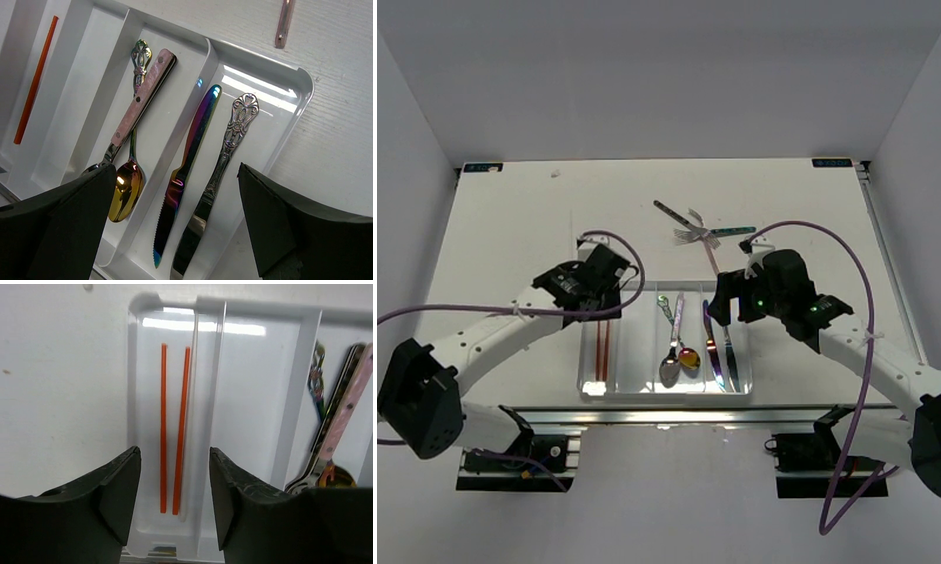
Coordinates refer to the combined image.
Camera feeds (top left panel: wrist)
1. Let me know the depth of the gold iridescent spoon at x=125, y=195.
24.3 cm
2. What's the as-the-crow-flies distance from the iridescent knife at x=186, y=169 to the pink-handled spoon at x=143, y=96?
9.0 cm
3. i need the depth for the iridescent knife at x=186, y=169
24.8 cm
